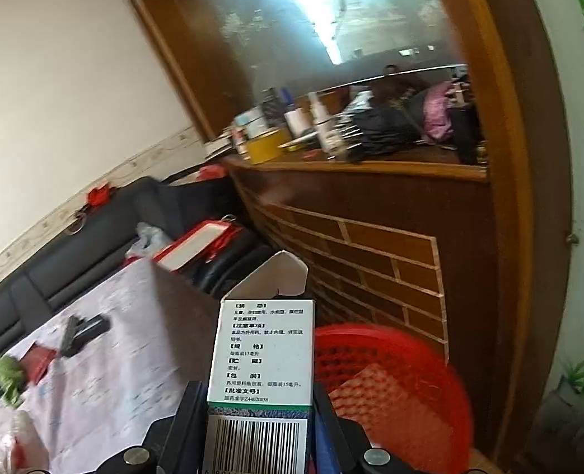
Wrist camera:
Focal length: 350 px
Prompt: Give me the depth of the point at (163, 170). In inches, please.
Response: The point at (163, 170) sits 69.0 inches from the camera.

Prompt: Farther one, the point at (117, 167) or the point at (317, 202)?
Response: Comparing the point at (117, 167) with the point at (317, 202), the object at greater depth is the point at (117, 167).

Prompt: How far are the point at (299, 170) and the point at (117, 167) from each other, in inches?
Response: The point at (299, 170) and the point at (117, 167) are 55.1 inches apart.

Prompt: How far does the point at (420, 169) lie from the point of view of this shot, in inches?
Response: The point at (420, 169) lies at roughly 16.0 inches from the camera.

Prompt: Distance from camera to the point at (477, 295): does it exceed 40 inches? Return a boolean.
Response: False

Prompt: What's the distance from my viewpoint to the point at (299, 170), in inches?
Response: From the viewpoint of this photo, the point at (299, 170) is 25.5 inches away.

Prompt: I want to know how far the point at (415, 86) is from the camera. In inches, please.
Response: Along the camera's viewing axis, the point at (415, 86) is 19.3 inches out.

